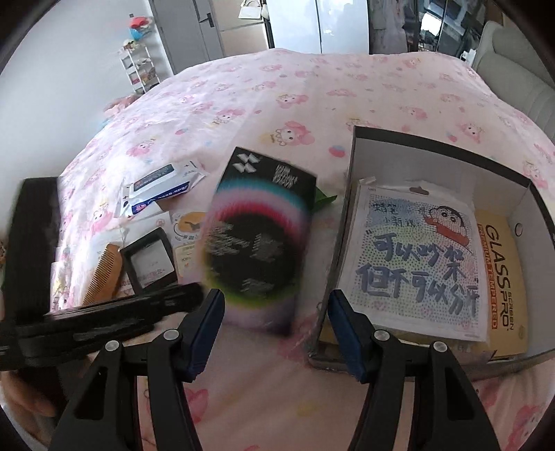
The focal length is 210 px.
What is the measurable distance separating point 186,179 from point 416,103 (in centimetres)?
60.6

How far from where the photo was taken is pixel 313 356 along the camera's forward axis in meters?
0.168

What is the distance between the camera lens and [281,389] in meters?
0.158

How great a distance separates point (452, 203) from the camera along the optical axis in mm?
200

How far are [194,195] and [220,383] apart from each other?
257 mm

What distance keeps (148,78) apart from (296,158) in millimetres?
2510

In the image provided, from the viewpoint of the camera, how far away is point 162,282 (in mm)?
228

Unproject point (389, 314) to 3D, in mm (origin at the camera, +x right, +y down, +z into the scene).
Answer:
(96, 64, 154)

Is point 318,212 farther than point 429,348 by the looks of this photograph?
Yes

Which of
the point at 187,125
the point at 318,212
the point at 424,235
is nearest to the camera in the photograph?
the point at 424,235

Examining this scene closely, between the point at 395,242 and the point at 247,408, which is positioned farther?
the point at 395,242

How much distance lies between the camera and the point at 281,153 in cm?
33.5

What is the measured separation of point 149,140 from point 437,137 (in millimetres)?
673

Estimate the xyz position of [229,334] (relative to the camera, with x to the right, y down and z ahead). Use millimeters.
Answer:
(-44, 94, 192)

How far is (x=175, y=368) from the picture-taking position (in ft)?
0.198

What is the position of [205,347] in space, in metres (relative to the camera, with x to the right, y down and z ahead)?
(-0.030, 0.047, 0.081)

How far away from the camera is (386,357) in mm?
60

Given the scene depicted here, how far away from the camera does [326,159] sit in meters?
0.315

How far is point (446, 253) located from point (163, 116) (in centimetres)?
76.5

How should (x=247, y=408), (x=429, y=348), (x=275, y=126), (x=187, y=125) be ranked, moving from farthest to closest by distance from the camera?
(x=187, y=125) > (x=275, y=126) > (x=247, y=408) > (x=429, y=348)

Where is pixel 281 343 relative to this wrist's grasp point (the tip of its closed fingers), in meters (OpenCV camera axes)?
(0.005, 0.062, 0.055)

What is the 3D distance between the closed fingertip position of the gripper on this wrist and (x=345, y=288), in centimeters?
7.9

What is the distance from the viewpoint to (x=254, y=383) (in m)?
0.163

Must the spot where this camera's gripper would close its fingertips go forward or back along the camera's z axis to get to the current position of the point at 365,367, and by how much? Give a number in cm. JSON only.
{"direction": "back", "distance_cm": 6.7}

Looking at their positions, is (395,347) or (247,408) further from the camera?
(247,408)

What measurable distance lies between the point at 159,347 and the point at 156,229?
0.223m

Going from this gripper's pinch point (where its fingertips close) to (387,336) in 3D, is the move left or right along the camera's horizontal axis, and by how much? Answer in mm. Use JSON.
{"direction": "right", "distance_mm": 44}
